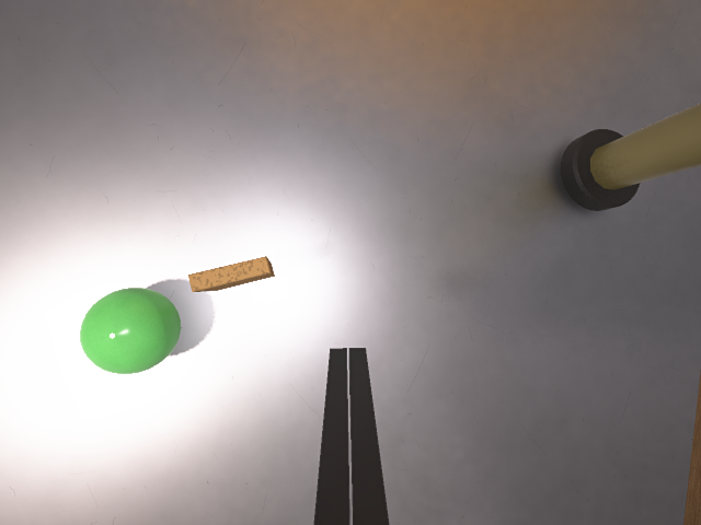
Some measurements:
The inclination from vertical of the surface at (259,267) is 89°.
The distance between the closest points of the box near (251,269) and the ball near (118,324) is 30 mm.
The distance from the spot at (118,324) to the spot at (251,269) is 100 mm.
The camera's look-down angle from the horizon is 79°.
